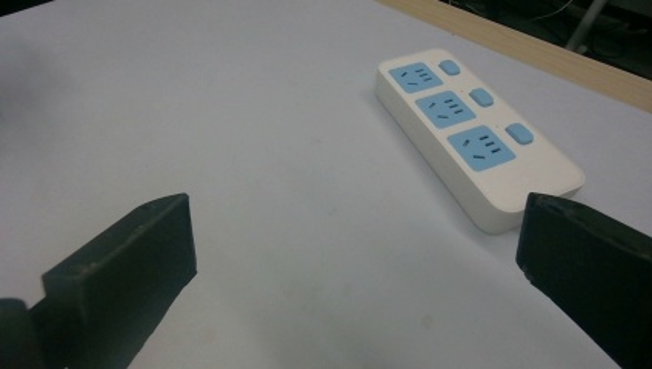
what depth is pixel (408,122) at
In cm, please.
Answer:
26.2 cm.
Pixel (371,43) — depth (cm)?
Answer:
35.9 cm.
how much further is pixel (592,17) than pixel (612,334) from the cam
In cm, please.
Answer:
135.6 cm.
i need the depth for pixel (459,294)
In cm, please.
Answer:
19.5 cm.
